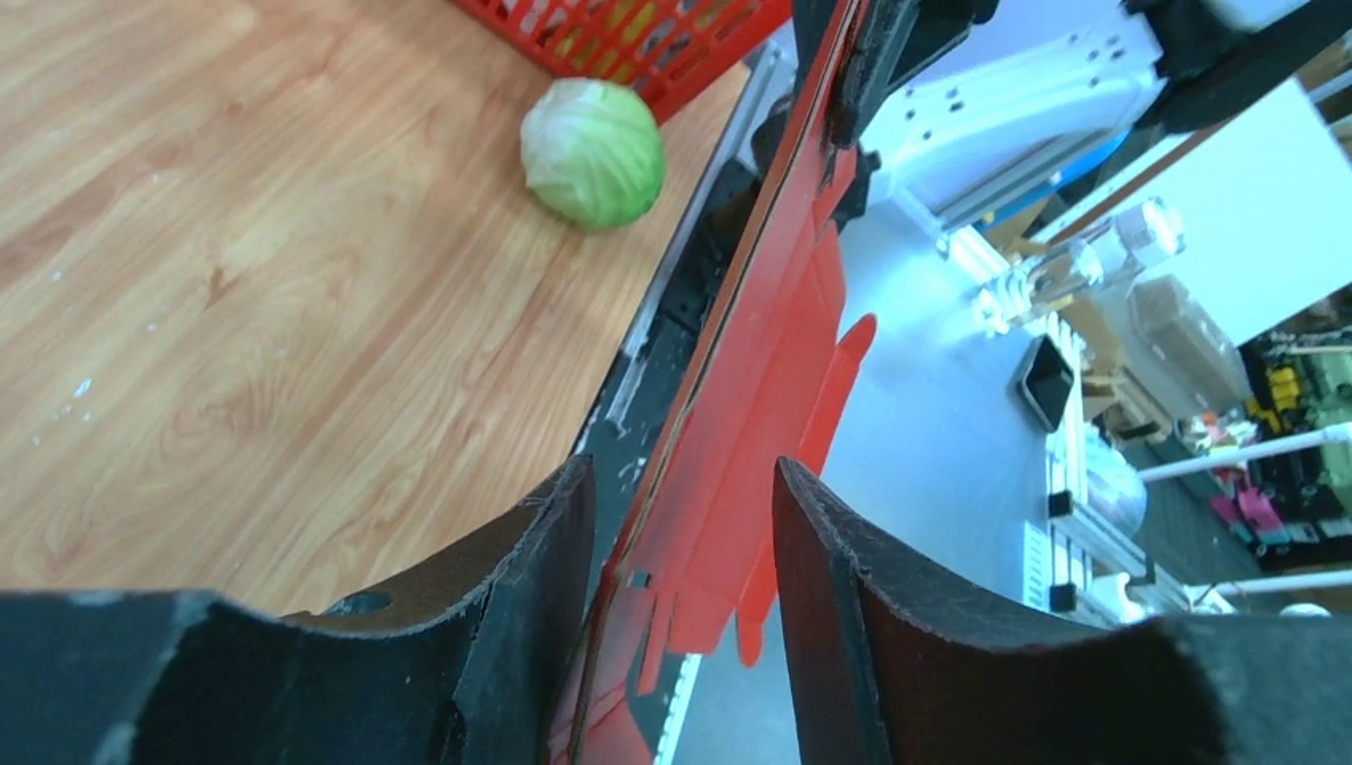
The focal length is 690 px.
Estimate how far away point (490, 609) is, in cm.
7.4
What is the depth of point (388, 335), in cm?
38.6
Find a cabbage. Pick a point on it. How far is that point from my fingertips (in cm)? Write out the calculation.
Where the fingertips would meet: at (681, 470), depth ≈ 14.9 cm
Cabbage: at (593, 160), depth ≈ 43.3 cm
Forward = object depth - fingertip depth = 43.3 - 14.9 = 28.4 cm
Right of the fingertips ≈ -5.8 cm
Down from the fingertips ≈ -16.1 cm
Straight-line distance = √(forward² + right² + down²) = √(28.4² + (-5.8)² + (-16.1)²) = 33.2 cm
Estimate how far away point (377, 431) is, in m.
0.36
